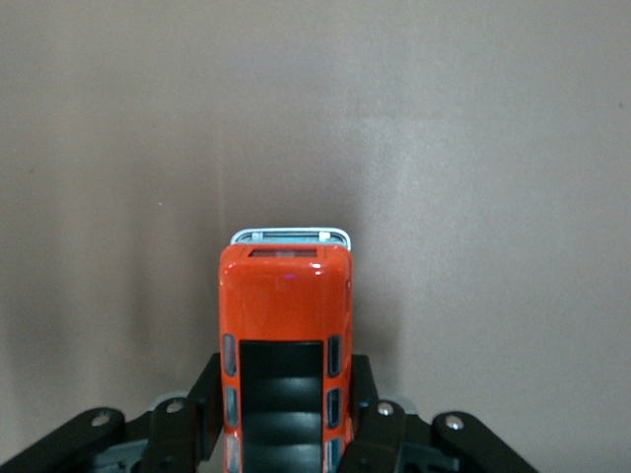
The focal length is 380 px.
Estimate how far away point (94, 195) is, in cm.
16.8
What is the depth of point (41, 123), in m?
0.17
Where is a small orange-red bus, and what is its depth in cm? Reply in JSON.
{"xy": [286, 281], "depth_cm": 12.1}
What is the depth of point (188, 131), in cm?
16.6
